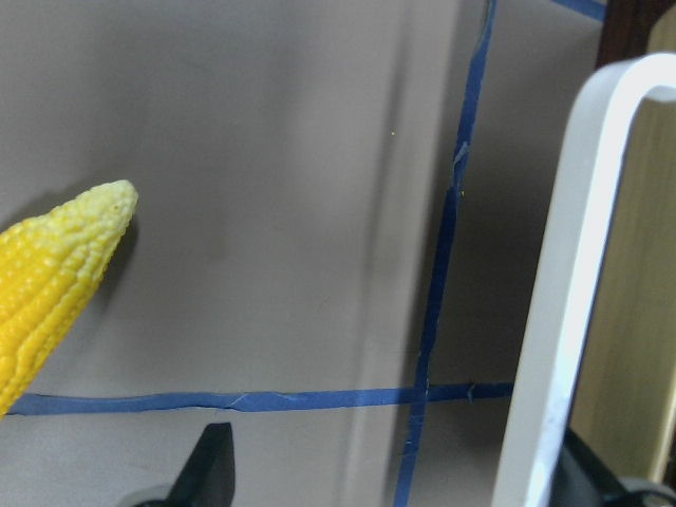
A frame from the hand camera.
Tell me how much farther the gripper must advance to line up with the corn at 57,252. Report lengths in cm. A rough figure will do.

3 centimetres

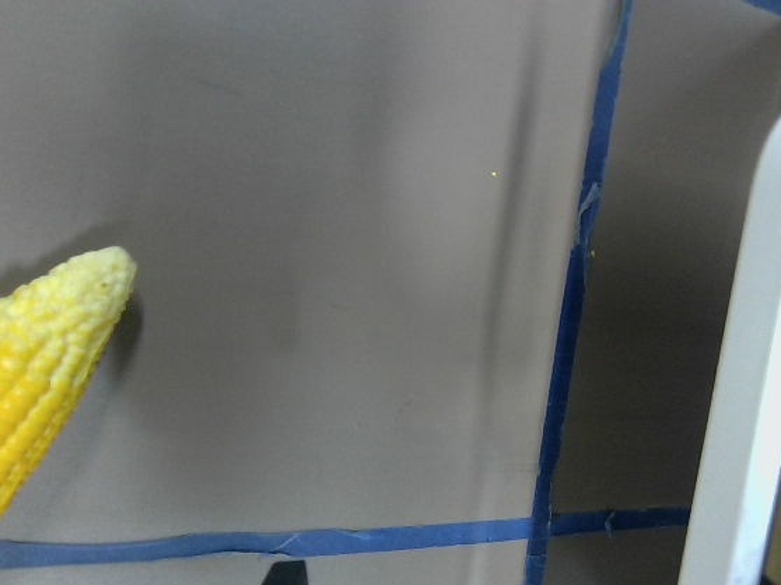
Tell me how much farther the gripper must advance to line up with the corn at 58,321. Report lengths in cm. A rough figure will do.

3 centimetres

